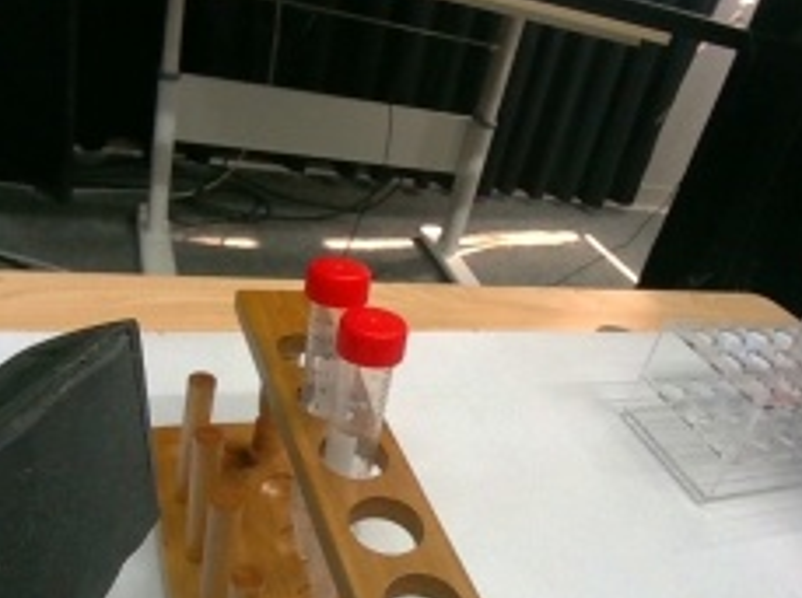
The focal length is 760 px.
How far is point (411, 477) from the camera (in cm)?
24.3
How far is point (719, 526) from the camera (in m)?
0.41
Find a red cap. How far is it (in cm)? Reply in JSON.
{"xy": [372, 330], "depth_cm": 22.5}
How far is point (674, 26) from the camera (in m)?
1.33
